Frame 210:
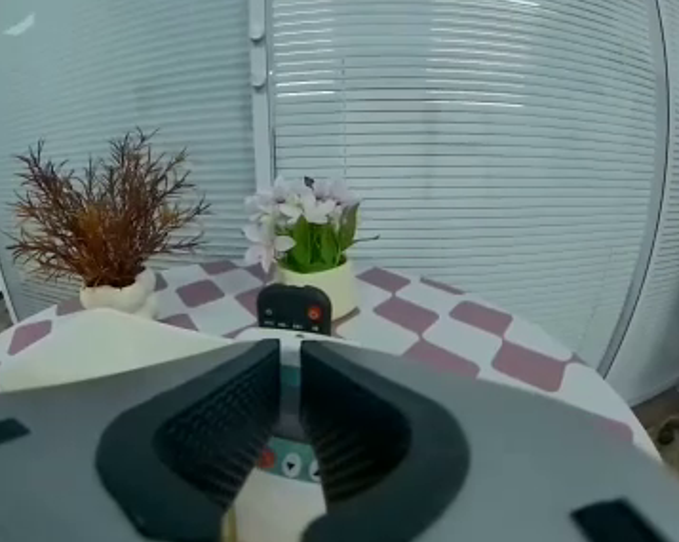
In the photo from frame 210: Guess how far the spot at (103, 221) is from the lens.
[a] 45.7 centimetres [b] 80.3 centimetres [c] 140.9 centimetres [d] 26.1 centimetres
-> [d] 26.1 centimetres
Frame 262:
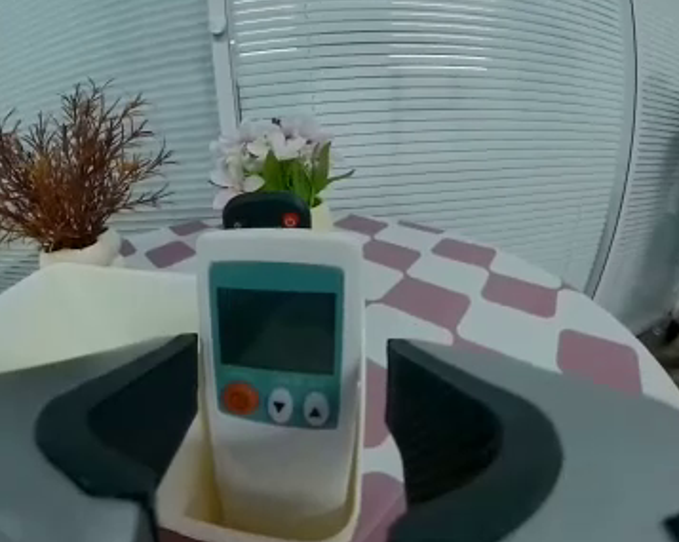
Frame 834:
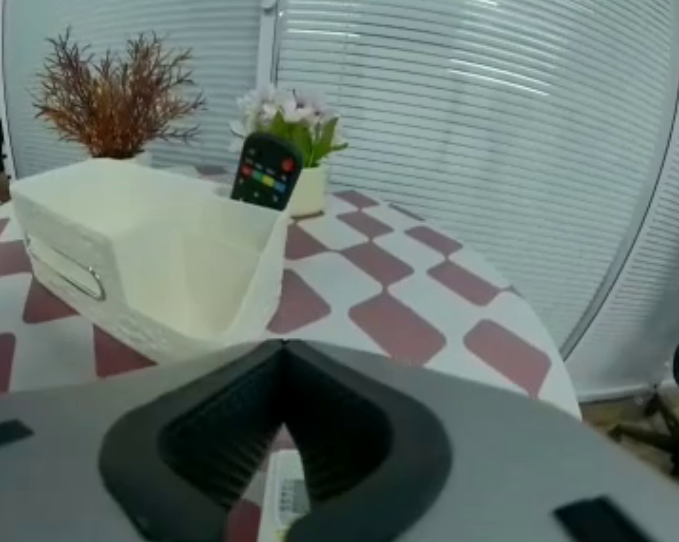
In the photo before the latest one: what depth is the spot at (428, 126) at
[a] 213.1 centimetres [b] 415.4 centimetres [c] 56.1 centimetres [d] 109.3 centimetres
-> [c] 56.1 centimetres
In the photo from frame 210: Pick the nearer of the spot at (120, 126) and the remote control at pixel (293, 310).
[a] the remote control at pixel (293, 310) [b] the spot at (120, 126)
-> [a] the remote control at pixel (293, 310)
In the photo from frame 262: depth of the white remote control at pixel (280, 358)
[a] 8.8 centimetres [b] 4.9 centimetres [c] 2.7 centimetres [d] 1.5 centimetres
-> [a] 8.8 centimetres
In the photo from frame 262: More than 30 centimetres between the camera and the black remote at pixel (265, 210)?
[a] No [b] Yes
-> [a] No
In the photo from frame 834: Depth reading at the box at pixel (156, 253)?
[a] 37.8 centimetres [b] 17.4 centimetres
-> [b] 17.4 centimetres
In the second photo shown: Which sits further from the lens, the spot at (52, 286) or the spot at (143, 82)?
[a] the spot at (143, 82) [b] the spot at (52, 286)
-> [a] the spot at (143, 82)
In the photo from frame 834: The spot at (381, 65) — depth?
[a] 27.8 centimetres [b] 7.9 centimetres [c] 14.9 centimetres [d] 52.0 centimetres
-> [d] 52.0 centimetres
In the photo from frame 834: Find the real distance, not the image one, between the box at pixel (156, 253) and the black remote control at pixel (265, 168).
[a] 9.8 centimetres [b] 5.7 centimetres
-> [a] 9.8 centimetres
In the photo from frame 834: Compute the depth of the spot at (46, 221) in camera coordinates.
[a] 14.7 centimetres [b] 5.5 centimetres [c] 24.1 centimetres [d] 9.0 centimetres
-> [a] 14.7 centimetres
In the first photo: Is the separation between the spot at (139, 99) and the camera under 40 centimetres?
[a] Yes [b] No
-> [b] No
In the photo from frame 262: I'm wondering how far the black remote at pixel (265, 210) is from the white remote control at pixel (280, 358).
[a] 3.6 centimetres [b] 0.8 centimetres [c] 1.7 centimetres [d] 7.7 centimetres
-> [d] 7.7 centimetres
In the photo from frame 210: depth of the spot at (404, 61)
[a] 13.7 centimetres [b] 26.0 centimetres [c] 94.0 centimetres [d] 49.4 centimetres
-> [d] 49.4 centimetres
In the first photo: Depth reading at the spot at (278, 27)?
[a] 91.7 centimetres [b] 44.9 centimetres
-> [b] 44.9 centimetres
